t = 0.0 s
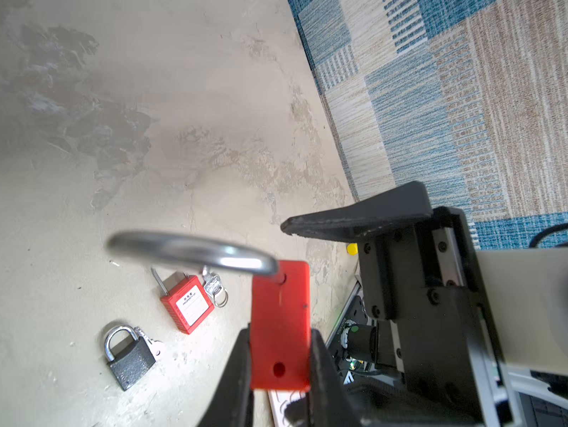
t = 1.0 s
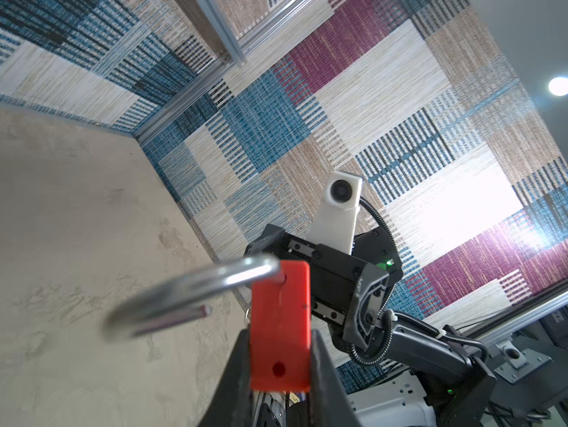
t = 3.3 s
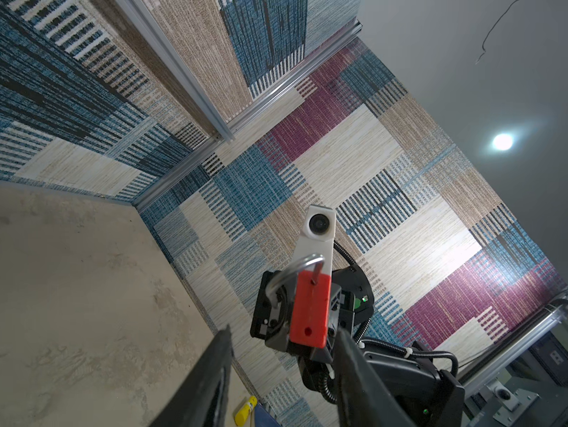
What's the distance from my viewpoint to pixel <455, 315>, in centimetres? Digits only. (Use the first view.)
11.8
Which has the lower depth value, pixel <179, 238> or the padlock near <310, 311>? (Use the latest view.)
padlock near <310, 311>
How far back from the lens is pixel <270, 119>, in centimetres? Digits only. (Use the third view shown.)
81.4
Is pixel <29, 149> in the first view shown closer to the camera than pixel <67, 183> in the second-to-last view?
yes
